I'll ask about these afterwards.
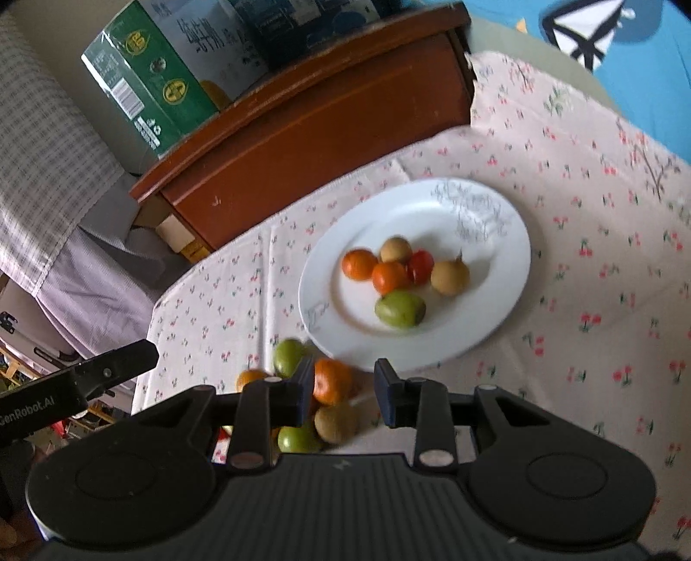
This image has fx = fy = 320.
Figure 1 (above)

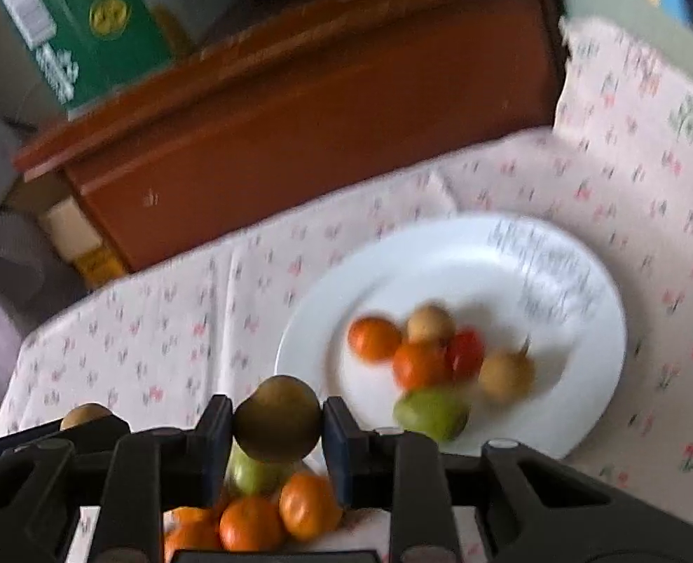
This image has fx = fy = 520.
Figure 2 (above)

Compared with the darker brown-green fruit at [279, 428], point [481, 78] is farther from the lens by 261mm.
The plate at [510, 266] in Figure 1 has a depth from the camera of 213mm.
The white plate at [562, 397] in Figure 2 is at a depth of 244mm.
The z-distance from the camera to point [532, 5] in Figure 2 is 357mm.
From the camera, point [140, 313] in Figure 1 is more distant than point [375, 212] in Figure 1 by 261mm.
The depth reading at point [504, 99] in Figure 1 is 273mm.
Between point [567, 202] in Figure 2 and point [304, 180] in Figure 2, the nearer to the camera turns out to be point [567, 202] in Figure 2.
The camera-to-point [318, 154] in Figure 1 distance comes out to 385mm.
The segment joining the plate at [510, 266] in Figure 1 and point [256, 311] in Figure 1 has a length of 253mm.
